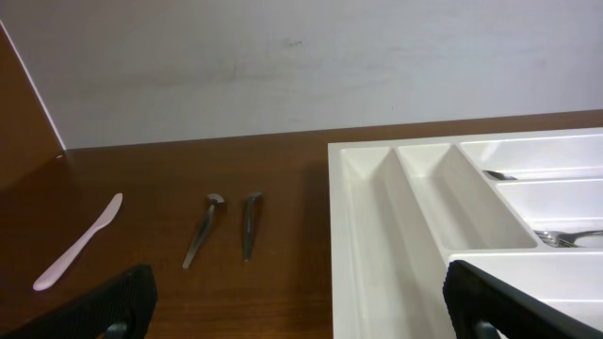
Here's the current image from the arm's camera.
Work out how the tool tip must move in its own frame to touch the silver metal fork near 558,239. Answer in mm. 264 right; 129 down; 178 forward
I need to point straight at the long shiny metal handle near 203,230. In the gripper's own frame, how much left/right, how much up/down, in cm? 12.1 left; 16.0 down
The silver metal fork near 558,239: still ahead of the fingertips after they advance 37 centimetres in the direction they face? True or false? False.
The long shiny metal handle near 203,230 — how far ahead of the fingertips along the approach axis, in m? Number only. 0.235
